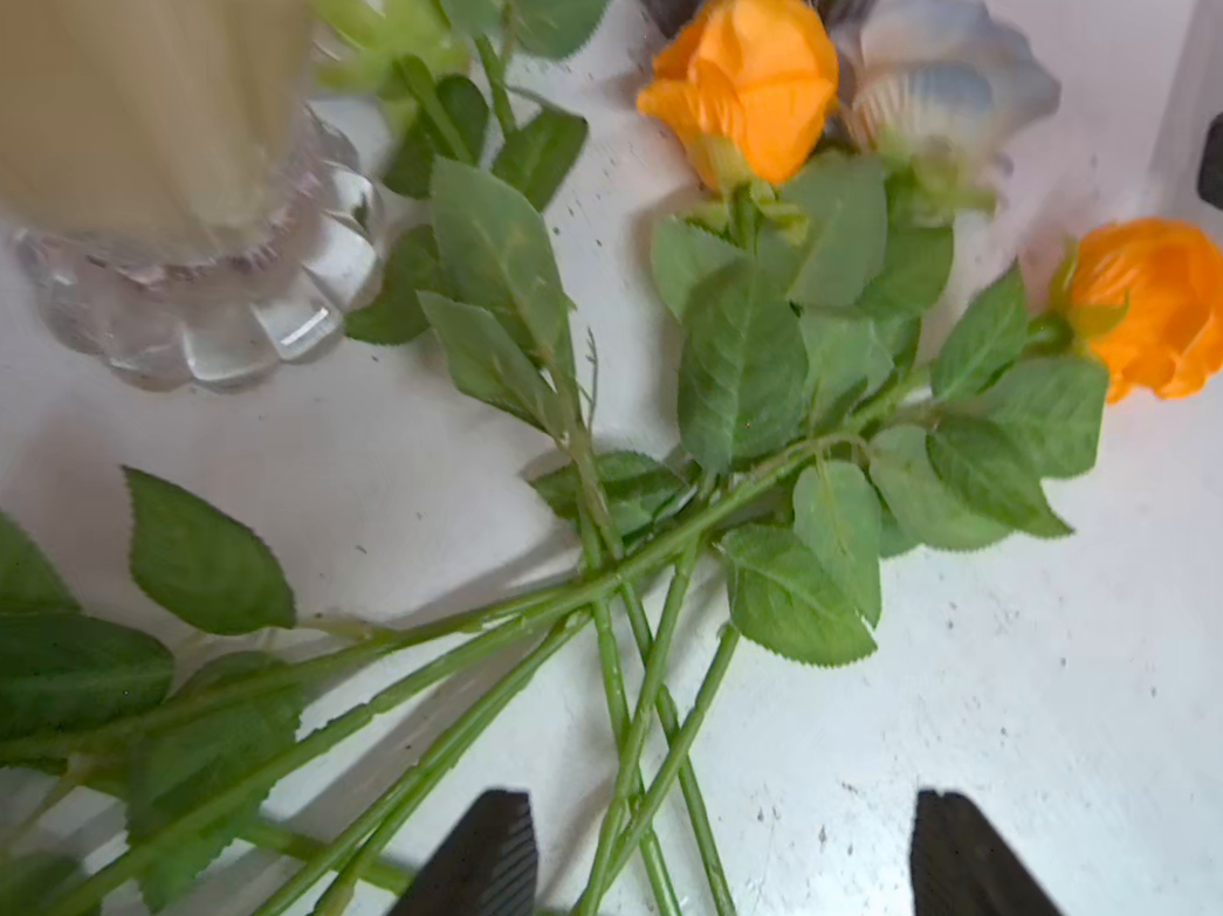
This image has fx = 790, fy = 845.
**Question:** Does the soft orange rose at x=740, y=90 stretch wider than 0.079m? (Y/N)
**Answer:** N

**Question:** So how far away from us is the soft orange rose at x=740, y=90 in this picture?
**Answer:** about 0.248m

